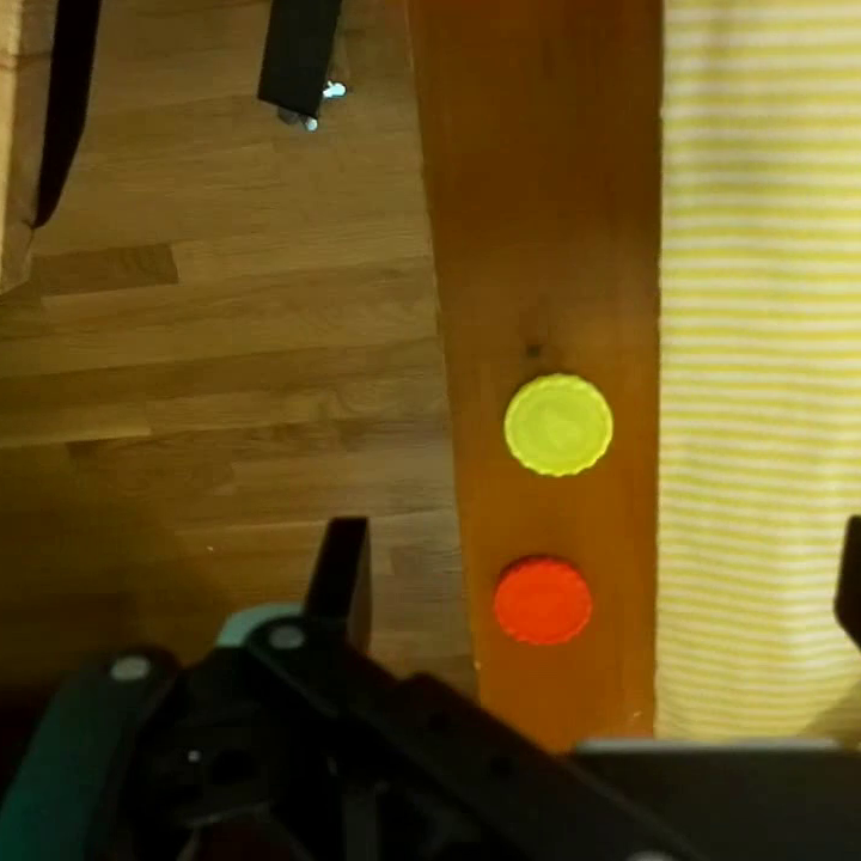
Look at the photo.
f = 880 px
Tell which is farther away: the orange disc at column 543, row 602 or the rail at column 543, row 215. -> the orange disc
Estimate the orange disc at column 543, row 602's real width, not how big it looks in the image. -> 3.3 cm
